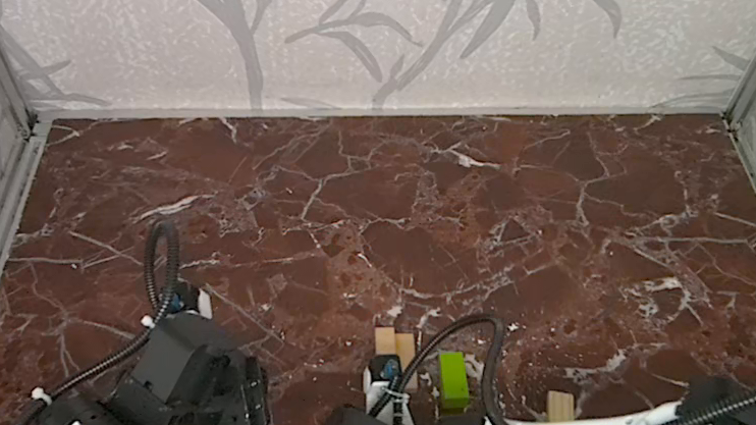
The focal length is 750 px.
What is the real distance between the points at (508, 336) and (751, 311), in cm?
33.5
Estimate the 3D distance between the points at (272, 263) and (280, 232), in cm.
5.4
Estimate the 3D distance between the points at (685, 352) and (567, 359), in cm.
15.4
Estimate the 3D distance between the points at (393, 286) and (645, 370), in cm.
34.0
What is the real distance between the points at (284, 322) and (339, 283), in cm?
9.5
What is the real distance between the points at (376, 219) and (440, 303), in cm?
16.2
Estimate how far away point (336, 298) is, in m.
1.024
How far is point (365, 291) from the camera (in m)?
1.028
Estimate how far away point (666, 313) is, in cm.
101.1
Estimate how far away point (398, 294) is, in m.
1.030
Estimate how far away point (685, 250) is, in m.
1.074
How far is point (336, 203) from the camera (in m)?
1.132
